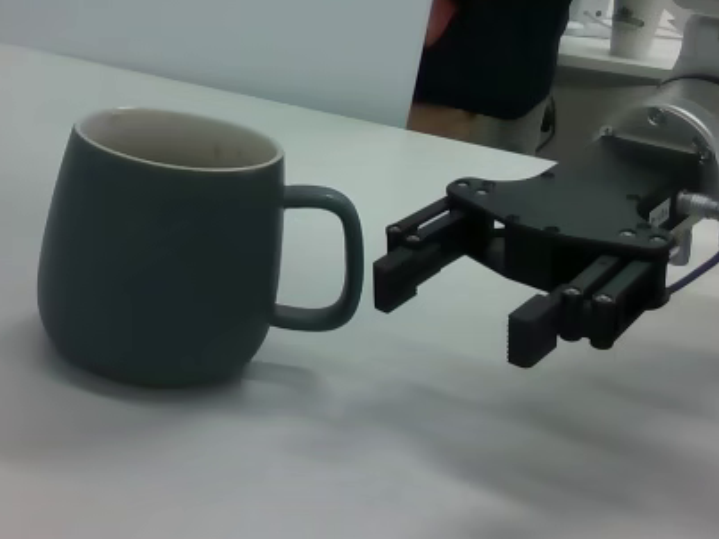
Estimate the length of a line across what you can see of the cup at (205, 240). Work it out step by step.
True size ~ 10.8 cm
Opposite edges: (181, 388), (225, 122)
Apparent size = sqrt((225 - 181)**2 + (388 - 122)**2) = 270 px
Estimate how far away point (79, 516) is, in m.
0.327
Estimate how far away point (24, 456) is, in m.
0.353
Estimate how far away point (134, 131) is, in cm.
43.6
